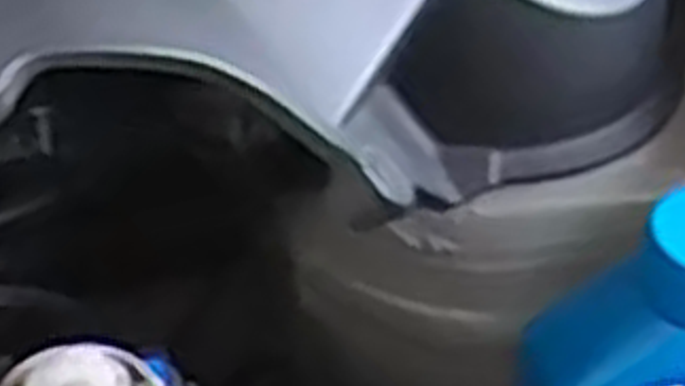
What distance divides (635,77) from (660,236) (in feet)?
0.364

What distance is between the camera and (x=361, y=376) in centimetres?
61.0

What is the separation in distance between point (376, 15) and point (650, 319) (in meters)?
0.133

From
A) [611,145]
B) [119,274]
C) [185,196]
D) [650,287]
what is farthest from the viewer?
[119,274]

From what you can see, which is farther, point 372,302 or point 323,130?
point 372,302

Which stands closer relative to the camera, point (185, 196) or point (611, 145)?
point (611, 145)

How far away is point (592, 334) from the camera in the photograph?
0.458 m

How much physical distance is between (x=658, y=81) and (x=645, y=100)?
1.6cm

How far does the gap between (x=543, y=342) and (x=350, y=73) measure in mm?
105

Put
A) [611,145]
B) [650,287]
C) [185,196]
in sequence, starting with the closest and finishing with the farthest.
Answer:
1. [650,287]
2. [611,145]
3. [185,196]

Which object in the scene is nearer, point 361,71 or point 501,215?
point 361,71

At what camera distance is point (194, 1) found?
17.37 inches

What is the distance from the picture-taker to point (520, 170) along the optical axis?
54.2 cm

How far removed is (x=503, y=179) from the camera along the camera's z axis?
543mm

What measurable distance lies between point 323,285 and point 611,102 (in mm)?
140

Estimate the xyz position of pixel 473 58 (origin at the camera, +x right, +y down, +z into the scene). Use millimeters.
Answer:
(47, -48, 528)

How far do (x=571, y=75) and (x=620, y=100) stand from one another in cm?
2.1

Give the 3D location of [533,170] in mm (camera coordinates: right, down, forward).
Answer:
(69, -8, 543)

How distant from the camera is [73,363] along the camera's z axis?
1.525 feet

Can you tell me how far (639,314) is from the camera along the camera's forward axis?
1.473ft

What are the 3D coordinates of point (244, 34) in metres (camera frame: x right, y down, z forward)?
(-0.030, -0.049, 0.455)

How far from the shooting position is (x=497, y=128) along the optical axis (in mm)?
540

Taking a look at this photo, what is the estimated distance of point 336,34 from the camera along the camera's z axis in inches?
18.94
